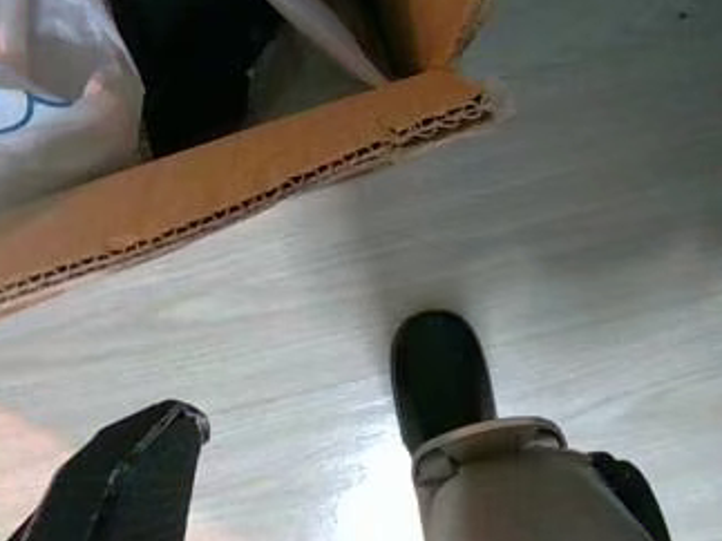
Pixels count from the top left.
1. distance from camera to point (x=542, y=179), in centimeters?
60.2 centimeters.
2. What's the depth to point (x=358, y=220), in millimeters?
611 millimeters.
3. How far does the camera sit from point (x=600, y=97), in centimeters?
59.6 centimeters.
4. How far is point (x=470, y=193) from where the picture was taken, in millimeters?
606 millimeters.
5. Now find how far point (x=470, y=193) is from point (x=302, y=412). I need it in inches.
7.2 inches.
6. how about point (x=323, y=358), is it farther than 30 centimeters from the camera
Yes.
